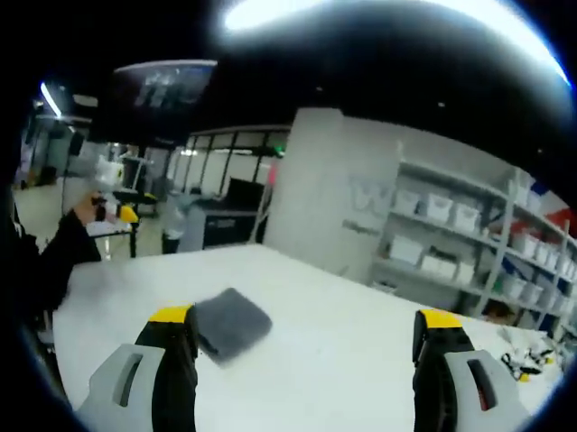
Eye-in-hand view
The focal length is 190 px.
[request] camera to the shelves seen at (451,243) longer than camera to point (200,323)? Return a boolean.
[reply] True
[request] From the camera, how far is the folded gray towel seen at (232,321)?
[reply] 0.38 metres
[request] If you measured straight from the folded gray towel seen at (232,321) to point (195,244) with a ruler, what would you get?
[reply] 2.12 metres
[request] If I drew a straight line from point (368,114) to the shelves seen at (451,243), how long would it be?
[reply] 2.16 metres
